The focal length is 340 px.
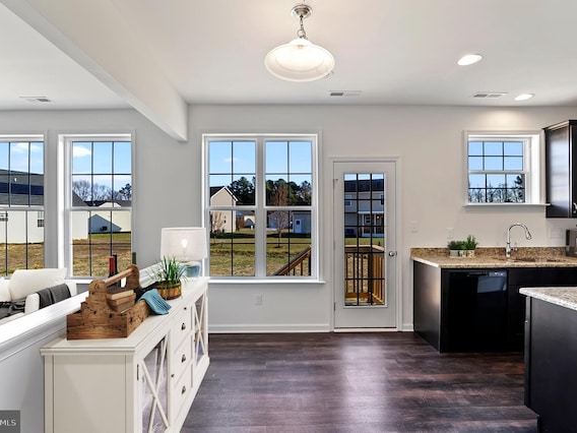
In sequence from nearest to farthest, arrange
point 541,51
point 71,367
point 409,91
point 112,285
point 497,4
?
point 71,367, point 112,285, point 497,4, point 541,51, point 409,91

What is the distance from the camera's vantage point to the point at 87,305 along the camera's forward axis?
60.6 inches

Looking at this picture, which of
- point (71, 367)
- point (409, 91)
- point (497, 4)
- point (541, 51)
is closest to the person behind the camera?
point (71, 367)

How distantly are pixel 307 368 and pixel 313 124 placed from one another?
8.60ft

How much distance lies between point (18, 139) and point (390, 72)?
4312 millimetres

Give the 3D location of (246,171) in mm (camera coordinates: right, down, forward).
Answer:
(-512, -545, 4104)

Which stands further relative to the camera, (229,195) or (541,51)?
(229,195)

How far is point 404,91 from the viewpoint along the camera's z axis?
3631 millimetres

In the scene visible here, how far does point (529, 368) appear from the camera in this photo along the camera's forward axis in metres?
2.19

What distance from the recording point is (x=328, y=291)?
4.02 m

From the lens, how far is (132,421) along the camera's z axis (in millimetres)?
1457

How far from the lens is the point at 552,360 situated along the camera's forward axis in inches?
79.3

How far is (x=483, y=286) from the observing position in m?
3.48

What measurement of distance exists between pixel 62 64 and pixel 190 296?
7.29 ft

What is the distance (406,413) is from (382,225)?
6.93 feet

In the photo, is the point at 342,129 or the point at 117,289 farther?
the point at 342,129

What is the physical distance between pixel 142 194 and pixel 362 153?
2607 millimetres

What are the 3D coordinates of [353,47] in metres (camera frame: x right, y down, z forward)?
(0.49, -1.30, 2.64)

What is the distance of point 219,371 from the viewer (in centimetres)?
294

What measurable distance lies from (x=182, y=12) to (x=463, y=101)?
10.5 ft

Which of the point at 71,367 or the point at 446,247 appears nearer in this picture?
the point at 71,367

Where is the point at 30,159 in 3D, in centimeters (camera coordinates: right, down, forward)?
(-314, -70, 404)

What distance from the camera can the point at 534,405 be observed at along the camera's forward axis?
2.13 metres
